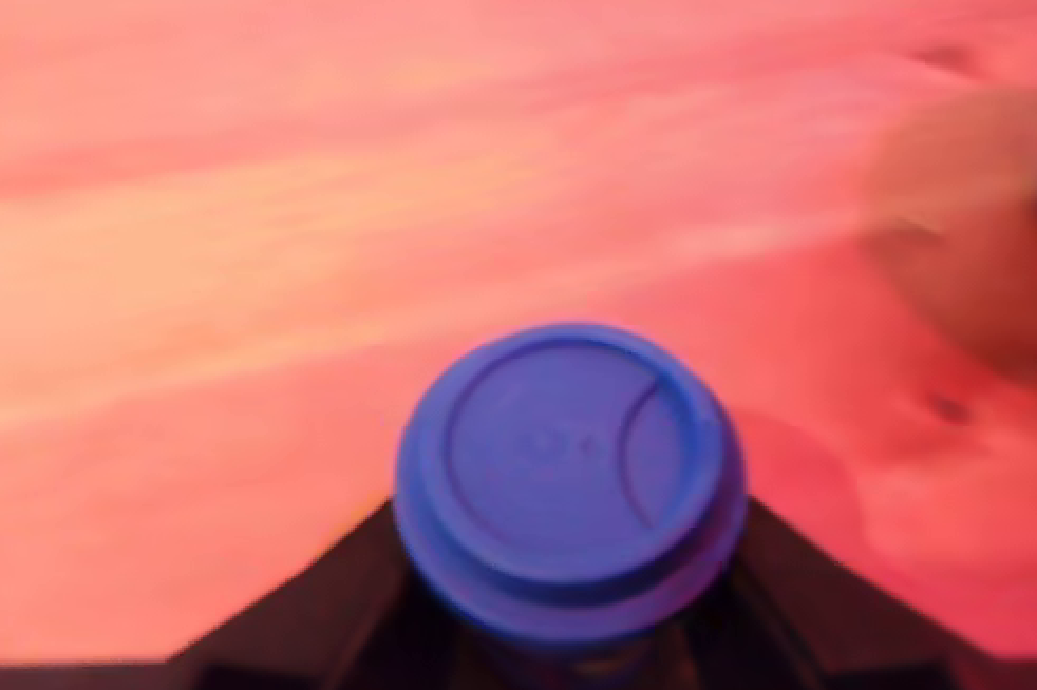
### What's the range from the camera to the reddish wooden table @ (267, 176)? Round it.
about 0.18 m

### Quick check: width of the blue coffee capsule @ (569, 471)? Round it.
about 0.03 m

### If I'm looking through this camera, how far away is the blue coffee capsule @ (569, 471)? Round it.
about 0.09 m

